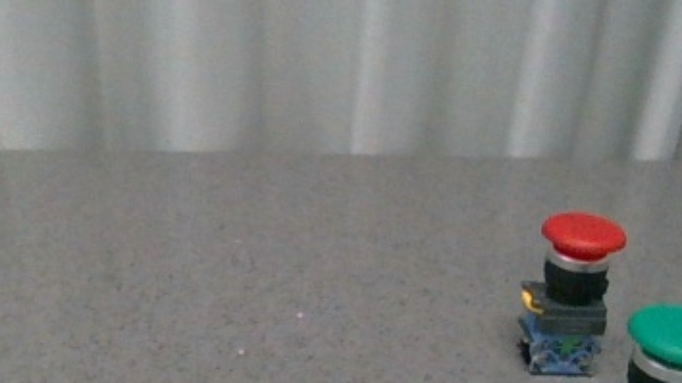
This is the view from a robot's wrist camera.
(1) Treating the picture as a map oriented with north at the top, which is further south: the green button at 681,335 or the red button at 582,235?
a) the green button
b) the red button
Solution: a)
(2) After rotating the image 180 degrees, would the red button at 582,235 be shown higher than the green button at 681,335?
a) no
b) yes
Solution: a)
